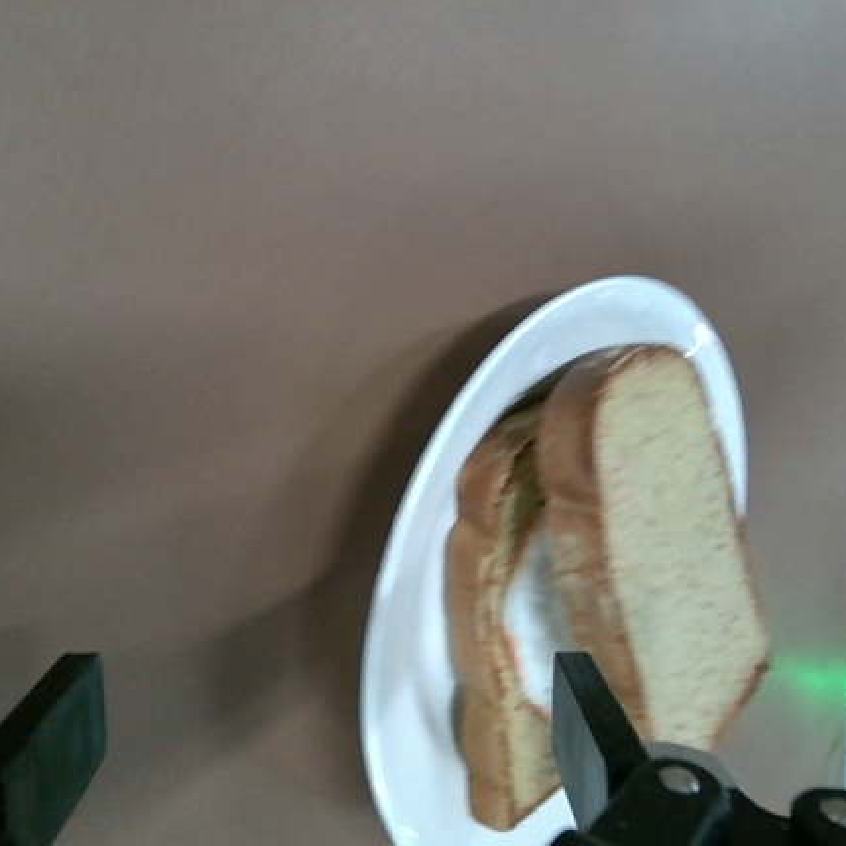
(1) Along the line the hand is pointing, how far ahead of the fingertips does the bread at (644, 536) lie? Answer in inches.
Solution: 2.9
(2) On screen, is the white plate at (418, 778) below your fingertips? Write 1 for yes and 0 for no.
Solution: 1
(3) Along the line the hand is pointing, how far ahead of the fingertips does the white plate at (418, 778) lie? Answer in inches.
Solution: 2.8
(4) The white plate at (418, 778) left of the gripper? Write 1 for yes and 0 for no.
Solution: 0
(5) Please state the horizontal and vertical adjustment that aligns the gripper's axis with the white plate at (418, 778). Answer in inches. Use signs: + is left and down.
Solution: (-0.9, 2.7)
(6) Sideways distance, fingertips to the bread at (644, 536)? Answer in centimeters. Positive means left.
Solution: -9.3
